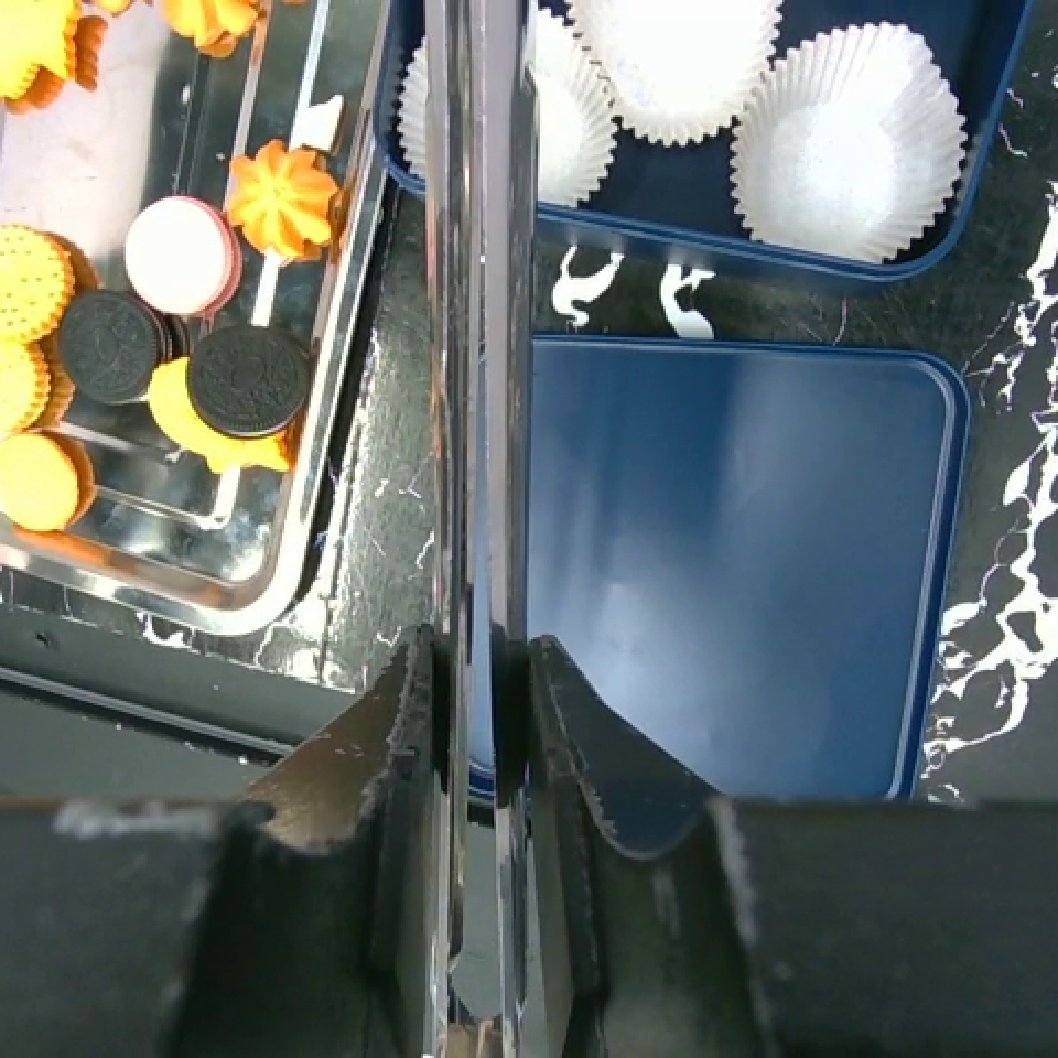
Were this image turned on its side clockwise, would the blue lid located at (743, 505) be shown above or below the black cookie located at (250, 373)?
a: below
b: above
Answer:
a
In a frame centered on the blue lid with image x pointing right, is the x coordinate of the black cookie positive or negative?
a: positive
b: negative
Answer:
b
